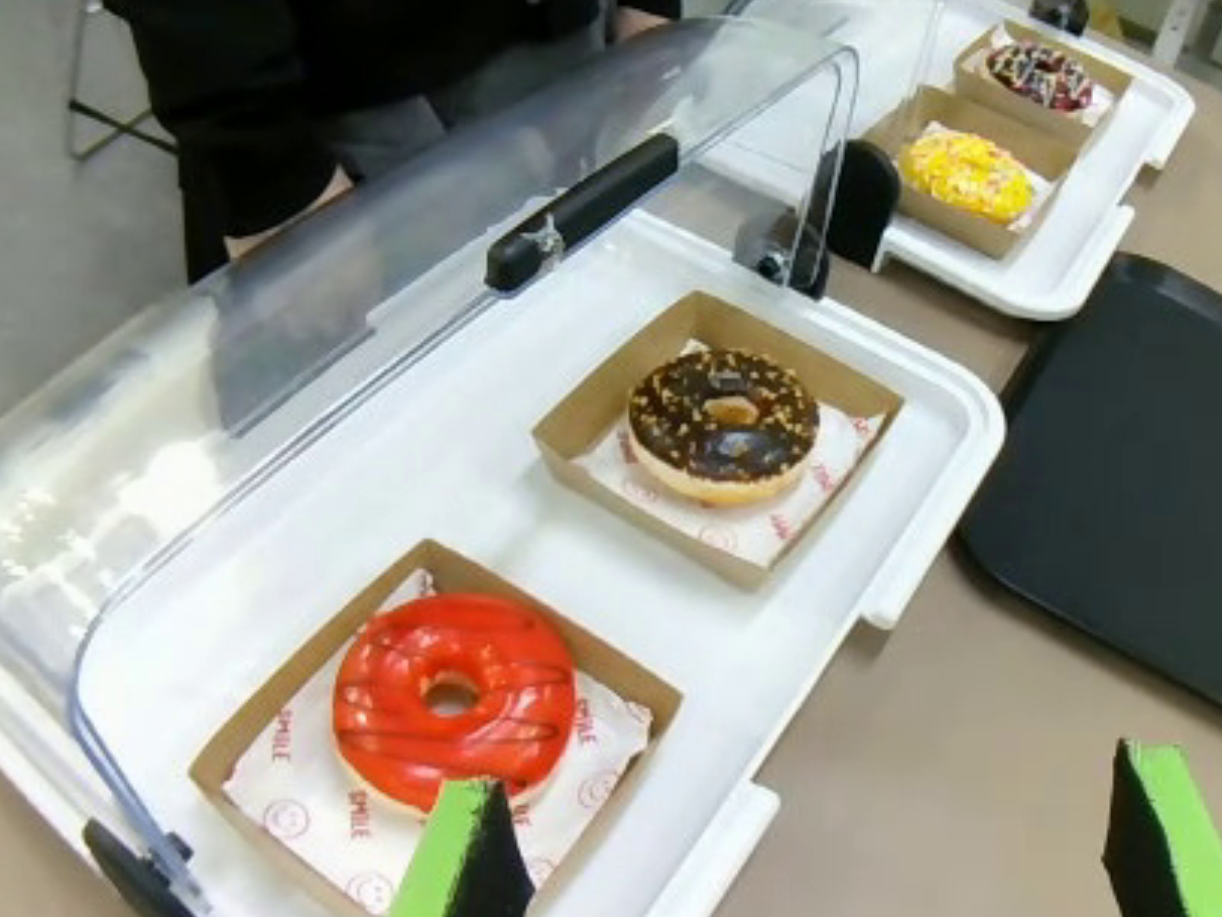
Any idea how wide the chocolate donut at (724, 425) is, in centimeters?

about 9.3 centimeters

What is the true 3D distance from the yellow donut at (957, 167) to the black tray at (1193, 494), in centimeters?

about 28.2 centimeters

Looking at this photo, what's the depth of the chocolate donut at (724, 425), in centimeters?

about 52.4 centimeters

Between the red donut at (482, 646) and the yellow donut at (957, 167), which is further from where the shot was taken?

the yellow donut

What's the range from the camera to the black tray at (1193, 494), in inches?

about 23.6 inches

